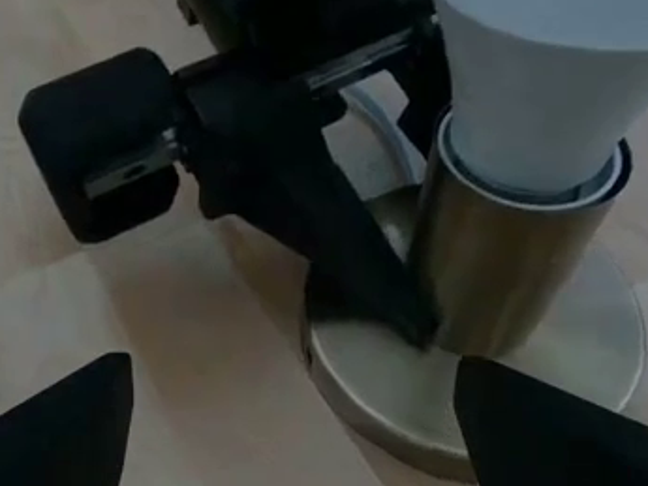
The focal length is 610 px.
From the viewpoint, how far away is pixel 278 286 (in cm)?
21.2

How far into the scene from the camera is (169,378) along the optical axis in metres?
0.187

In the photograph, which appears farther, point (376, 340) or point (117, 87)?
point (376, 340)

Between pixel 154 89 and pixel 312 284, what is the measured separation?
78 mm

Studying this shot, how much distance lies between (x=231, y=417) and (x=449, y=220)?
0.285ft

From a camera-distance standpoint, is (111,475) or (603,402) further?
(603,402)

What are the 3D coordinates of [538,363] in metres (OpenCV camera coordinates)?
(0.063, 0.036, 0.190)

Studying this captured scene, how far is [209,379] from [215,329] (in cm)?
1.9

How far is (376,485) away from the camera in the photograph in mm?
172

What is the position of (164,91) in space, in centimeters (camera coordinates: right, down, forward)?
(-4.1, -3.9, 15.6)

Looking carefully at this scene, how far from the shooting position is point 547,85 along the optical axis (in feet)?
0.348

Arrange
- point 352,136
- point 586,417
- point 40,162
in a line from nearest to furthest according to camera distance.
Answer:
point 586,417 < point 40,162 < point 352,136

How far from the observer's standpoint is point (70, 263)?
8.39 inches

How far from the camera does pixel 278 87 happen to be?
0.170 metres

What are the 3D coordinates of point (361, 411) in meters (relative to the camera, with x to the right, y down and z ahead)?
(0.010, 0.048, 0.175)

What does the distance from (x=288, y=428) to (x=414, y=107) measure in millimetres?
116

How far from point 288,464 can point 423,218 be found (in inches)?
3.11

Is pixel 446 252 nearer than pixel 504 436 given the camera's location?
No

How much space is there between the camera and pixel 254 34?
17.6 cm

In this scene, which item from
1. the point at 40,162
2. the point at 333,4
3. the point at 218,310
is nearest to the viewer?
the point at 40,162

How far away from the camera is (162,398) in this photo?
0.183m

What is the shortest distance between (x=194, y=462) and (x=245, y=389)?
1.07 inches

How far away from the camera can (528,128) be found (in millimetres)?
118
